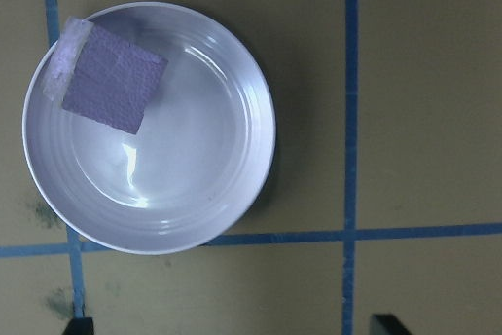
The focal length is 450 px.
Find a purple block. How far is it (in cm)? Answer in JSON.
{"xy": [116, 78], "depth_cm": 33.1}
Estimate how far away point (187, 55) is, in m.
0.36
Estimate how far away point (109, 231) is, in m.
0.38
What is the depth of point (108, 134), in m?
0.38
